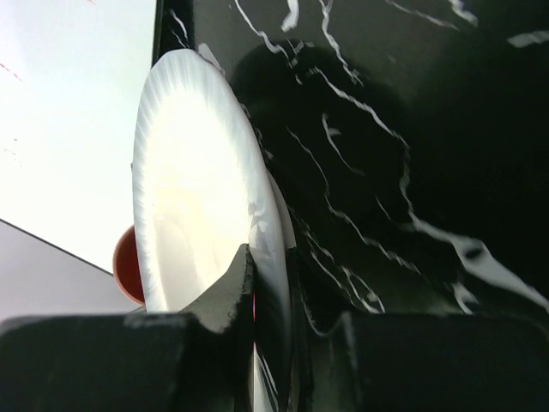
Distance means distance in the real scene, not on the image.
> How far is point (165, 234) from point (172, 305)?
approx. 0.051m
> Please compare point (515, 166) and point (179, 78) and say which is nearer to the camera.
point (515, 166)
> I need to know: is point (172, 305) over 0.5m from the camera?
no
